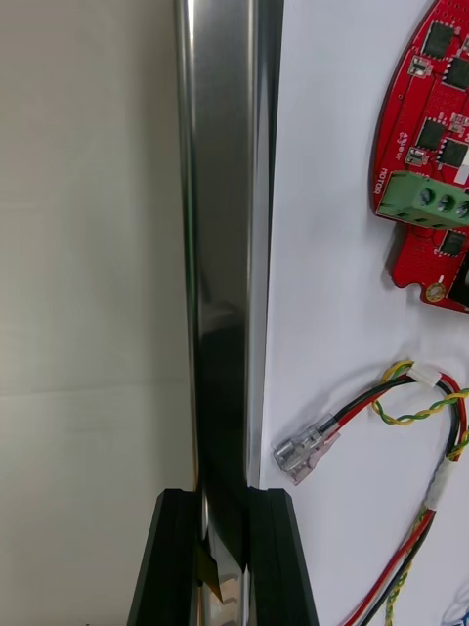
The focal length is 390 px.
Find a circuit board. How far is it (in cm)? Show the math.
Location: (420, 166)
Edge pixels: (420, 24), (420, 285)
Span in the image = 285 − 24 = 261 px
True span ≈ 7.7 cm
Distance from the camera = focal length × true span ÷ span in the image = 390 × 7.7 ÷ 261 = 11.5 cm
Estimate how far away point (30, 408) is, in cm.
14.0
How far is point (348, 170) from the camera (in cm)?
12.0
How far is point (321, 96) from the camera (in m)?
0.111
